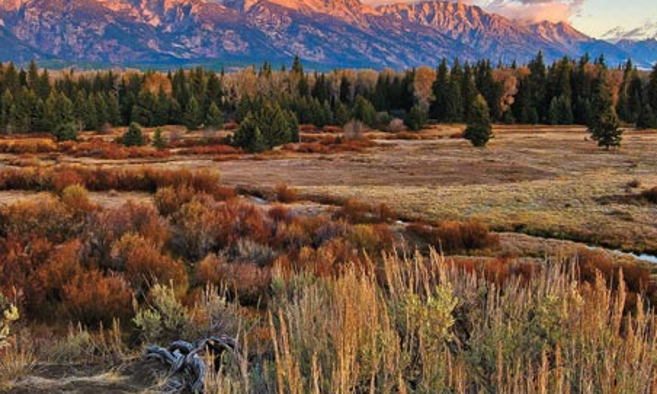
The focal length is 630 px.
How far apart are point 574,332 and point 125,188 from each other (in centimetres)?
2078

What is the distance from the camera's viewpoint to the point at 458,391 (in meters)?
3.77

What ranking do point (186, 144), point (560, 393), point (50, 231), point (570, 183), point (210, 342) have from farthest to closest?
point (186, 144) → point (570, 183) → point (50, 231) → point (210, 342) → point (560, 393)

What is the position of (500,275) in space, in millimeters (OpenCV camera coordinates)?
(3241, 1474, 12803)

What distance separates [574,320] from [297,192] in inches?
801

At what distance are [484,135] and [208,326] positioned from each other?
4765 cm

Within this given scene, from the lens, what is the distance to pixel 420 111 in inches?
2944

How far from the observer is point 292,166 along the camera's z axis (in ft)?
127

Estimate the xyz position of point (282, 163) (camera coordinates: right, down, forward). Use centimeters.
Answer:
(-318, -225, 4055)

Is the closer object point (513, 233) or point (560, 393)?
point (560, 393)

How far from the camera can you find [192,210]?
16.4 meters

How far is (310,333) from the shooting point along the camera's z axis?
4.45 m

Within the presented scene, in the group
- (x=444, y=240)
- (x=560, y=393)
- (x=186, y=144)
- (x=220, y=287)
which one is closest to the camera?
(x=560, y=393)

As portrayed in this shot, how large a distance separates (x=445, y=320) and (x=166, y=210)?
14225 mm

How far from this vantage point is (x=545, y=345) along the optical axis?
442 cm

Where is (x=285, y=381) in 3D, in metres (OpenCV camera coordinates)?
(-0.28, 1.10, 3.85)

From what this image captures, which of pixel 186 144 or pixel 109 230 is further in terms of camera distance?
pixel 186 144

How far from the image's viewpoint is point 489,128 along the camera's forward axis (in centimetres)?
5297

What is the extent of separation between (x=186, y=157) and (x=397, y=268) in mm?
38375

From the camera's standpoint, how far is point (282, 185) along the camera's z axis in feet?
87.2

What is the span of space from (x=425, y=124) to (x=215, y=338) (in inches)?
2822

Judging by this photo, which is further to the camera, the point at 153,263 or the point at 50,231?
the point at 50,231

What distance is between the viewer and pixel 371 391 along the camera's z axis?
11.1ft
